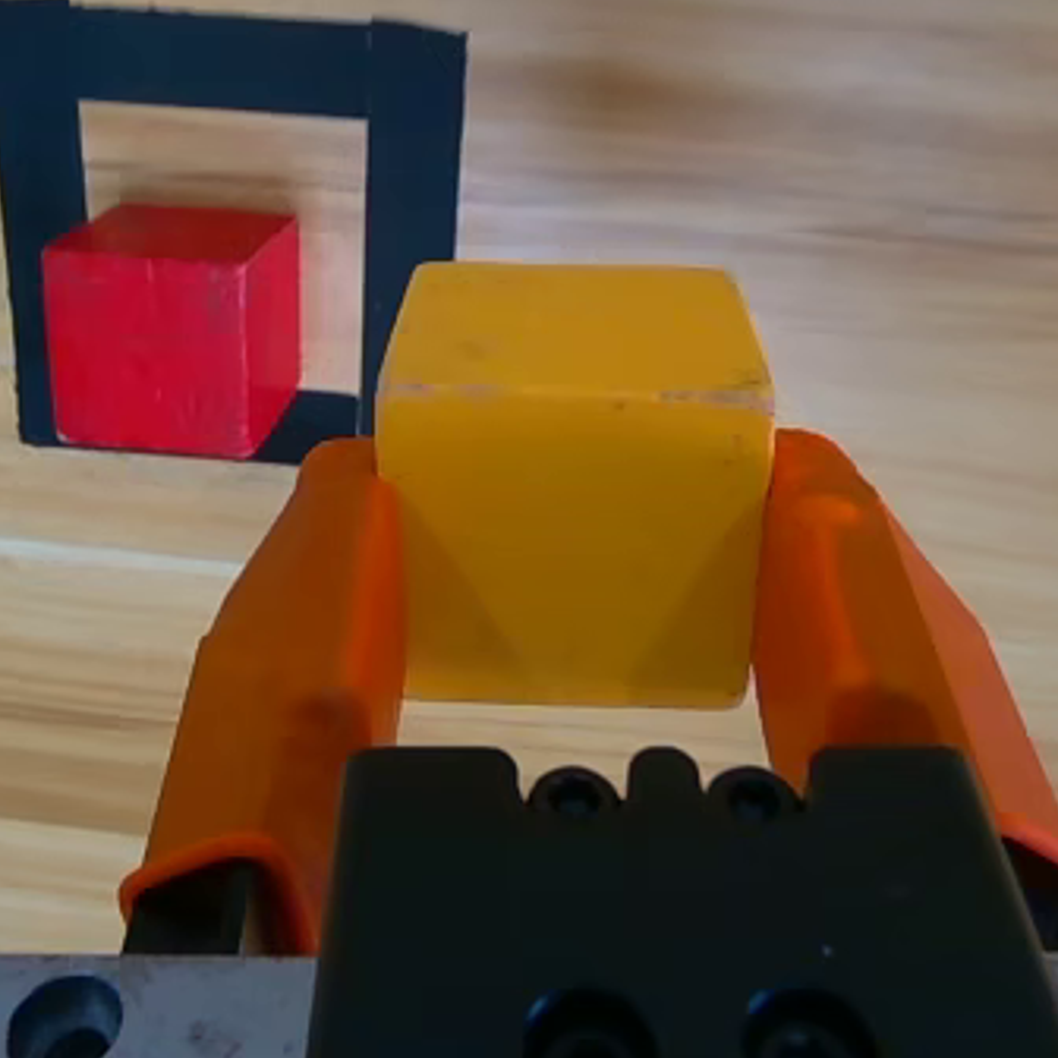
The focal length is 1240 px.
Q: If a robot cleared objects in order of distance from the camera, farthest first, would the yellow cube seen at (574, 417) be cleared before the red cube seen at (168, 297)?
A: no
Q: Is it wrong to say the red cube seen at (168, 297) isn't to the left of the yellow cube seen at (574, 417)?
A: yes
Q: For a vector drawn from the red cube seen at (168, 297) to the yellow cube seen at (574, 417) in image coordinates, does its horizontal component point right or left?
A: right
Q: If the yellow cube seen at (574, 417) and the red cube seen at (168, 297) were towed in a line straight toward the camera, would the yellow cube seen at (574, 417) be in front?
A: yes
